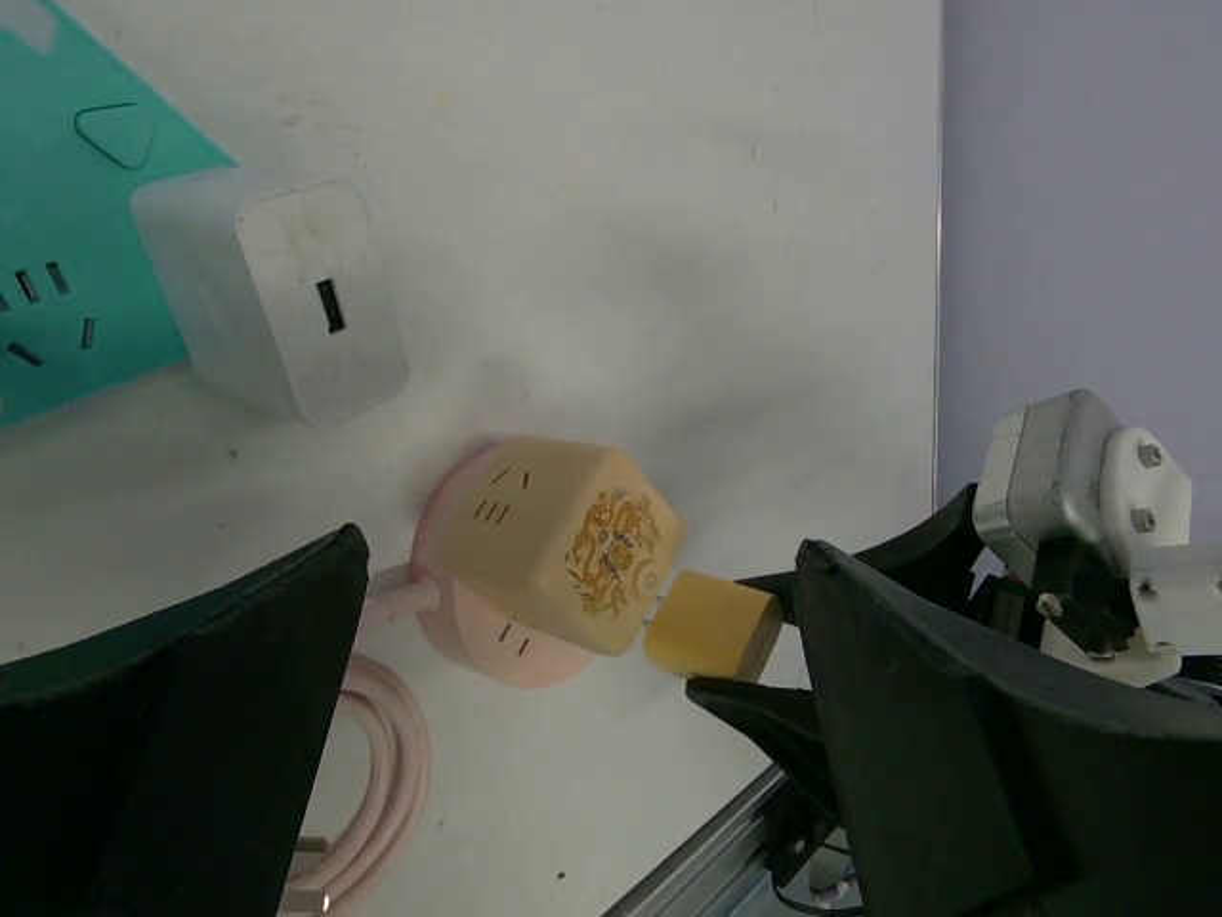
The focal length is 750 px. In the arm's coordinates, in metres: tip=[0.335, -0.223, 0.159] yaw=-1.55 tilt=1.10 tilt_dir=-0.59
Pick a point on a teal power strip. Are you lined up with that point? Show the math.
Teal power strip: at (86, 132)
Spot straight below the gripper: (266, 494)
Gap right in the picture ≈ -0.059 m
Gap up in the picture ≈ 0.091 m
Picture right, in the arm's axes = (cos(yaw), sin(yaw)) = (cos(-1.55), sin(-1.55)) = (0.021, -1.000)
Picture up, in the arm's axes = (-sin(yaw), cos(yaw)) = (1.000, 0.021)
Move = gap right × picture right + gap up × picture up = -0.059 × (0.021, -1.000) + 0.091 × (1.000, 0.021) = (0.090, 0.061) m
Goal = tip + move = (0.335, -0.223) + (0.090, 0.061) = (0.425, -0.162) m
Distance to move = √(0.090² + 0.061²) = 0.109 m
Lined up (within 0.02 m)? 0.109 ≥ 0.02, so no
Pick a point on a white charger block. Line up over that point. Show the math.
White charger block: at (264, 256)
Spot straight below the gripper: (266, 494)
Gap right in the picture ≈ -0.039 m
Gap up in the picture ≈ 0.060 m
Picture right, in the arm's axes = (cos(yaw), sin(yaw)) = (cos(-1.55), sin(-1.55)) = (0.021, -1.000)
Picture up, in the arm's axes = (-sin(yaw), cos(yaw)) = (1.000, 0.021)
Move = gap right × picture right + gap up × picture up = -0.039 × (0.021, -1.000) + 0.060 × (1.000, 0.021) = (0.059, 0.040) m
Goal = tip + move = (0.335, -0.223) + (0.059, 0.040) = (0.394, -0.183) m
Distance to move = √(0.059² + 0.040²) = 0.071 m
Lined up before the move (within 0.02 m)? 0.071 ≥ 0.02, so no
